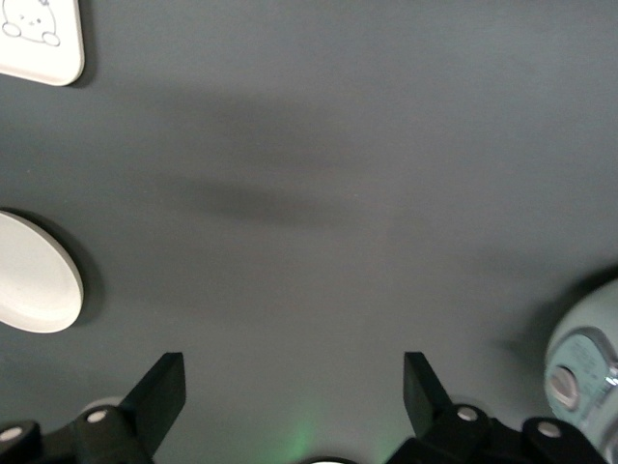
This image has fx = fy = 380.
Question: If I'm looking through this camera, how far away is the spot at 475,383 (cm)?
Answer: 49.7 centimeters

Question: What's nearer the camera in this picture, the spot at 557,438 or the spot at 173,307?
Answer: the spot at 557,438

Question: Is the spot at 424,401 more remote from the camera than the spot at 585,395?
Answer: no

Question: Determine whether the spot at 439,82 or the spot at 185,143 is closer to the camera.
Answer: the spot at 439,82

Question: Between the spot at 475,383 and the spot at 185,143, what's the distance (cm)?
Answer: 47.2 centimeters

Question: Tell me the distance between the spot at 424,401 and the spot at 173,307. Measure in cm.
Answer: 46.2 centimeters

